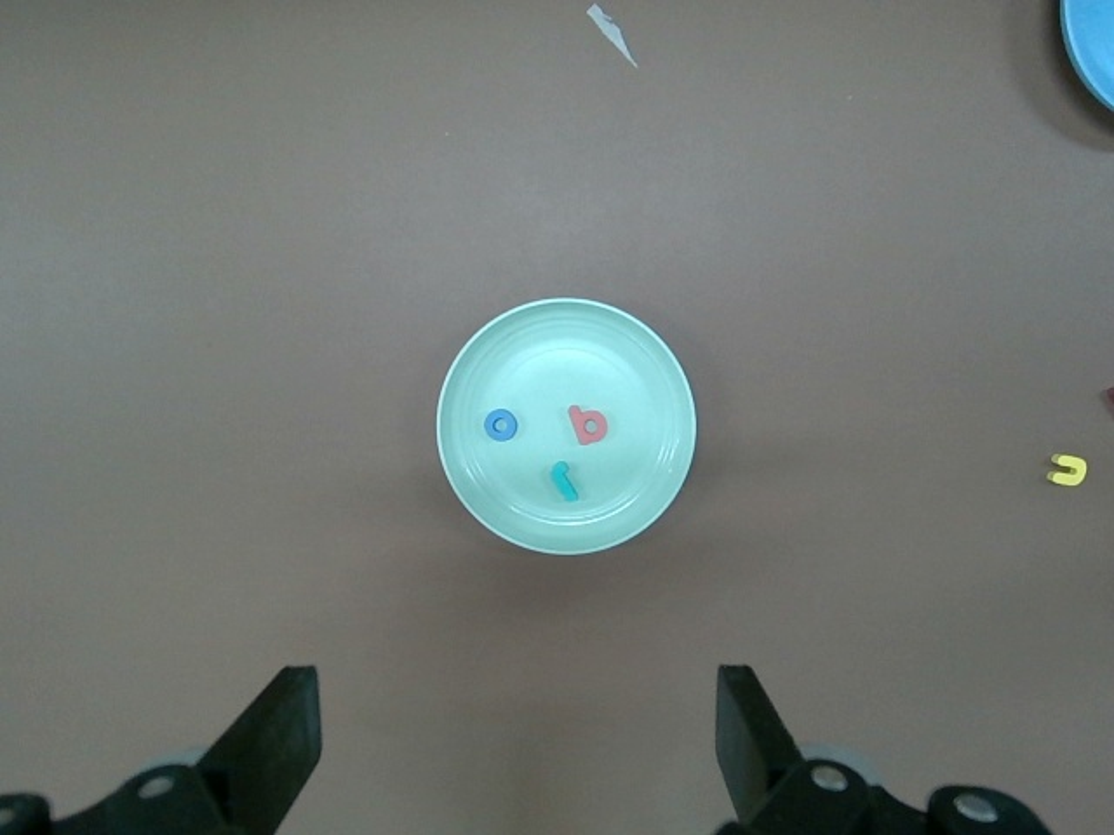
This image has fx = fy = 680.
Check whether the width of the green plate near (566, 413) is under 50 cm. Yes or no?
yes
